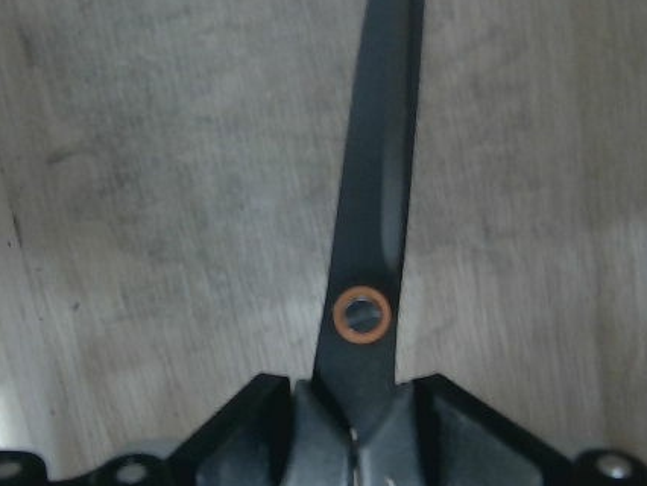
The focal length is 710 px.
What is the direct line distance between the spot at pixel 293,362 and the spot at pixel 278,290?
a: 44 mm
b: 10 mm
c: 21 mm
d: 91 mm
c
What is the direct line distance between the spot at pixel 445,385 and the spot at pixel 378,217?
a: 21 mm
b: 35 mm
b
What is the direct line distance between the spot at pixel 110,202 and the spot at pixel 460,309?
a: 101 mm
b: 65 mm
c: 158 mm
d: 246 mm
a
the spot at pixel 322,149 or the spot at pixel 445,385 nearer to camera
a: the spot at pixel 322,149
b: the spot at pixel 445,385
b
